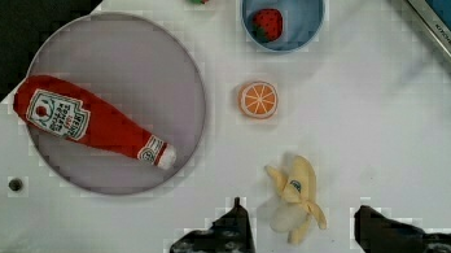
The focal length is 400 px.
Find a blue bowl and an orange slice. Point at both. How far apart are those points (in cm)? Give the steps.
Blue bowl: at (283, 22), depth ≈ 56.3 cm
Orange slice: at (258, 99), depth ≈ 55.9 cm
Gap across the image ≈ 11.3 cm
Depth gap = 56.3 − 55.9 = 0.4 cm
Distance = √(gap across the image² + depth gap²) = √(11.3² + 0.4²) = 11.3 cm
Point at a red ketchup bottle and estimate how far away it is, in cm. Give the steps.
Location: (91, 127)
Edge pixels: (82, 143), (99, 97)
Size in the image = √((99 − 82)² + (143 − 97)²) = 49 px
True size ≈ 6.3 cm
Depth = focal length × true size / size in the image = 400 × 6.3 / 49 = 51.4 cm
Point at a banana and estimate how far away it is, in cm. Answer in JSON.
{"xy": [296, 193], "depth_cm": 54.4}
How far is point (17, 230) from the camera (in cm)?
56.0
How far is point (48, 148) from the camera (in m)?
0.55
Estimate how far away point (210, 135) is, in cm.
57.0
